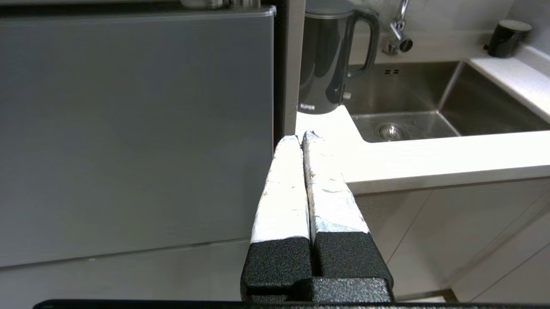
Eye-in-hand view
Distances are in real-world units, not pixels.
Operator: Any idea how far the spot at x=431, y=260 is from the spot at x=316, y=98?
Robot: 67.2 cm
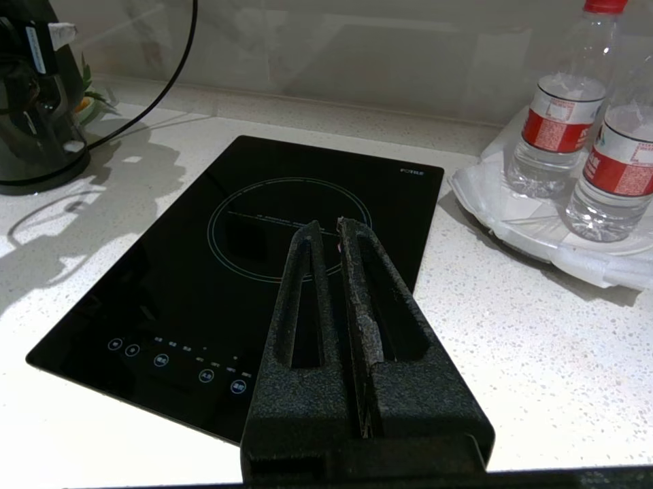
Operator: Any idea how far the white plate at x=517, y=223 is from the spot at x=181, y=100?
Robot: 57.6 cm
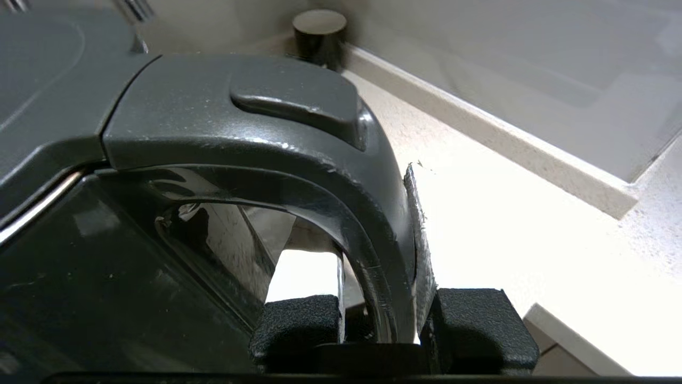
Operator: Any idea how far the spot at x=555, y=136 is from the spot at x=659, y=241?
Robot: 18.0 cm
